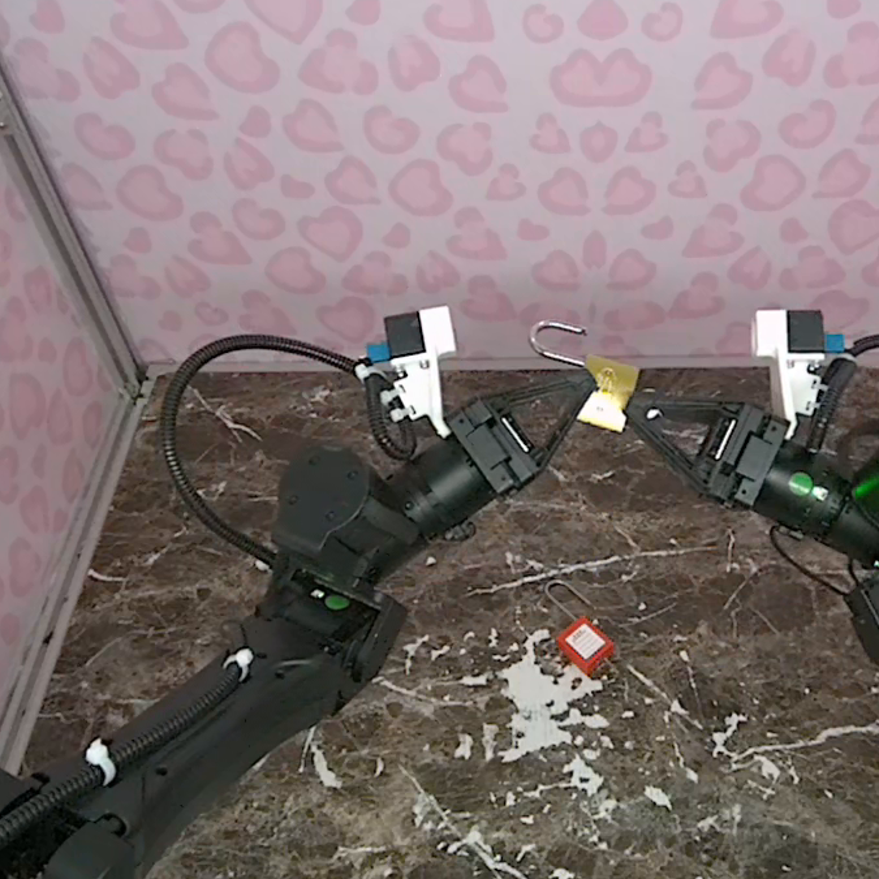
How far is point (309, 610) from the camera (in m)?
0.620
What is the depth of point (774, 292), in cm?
119.1
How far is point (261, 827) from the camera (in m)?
0.872
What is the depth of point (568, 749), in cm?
91.4
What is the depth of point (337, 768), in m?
0.903
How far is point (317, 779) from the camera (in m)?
0.896
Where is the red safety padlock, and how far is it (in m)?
(584, 643), 0.960 m
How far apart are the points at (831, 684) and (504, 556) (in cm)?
35.7
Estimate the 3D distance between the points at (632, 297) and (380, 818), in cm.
65.2
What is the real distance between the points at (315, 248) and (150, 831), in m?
0.792
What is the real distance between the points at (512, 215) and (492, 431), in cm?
53.2
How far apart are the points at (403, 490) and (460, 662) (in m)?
0.378
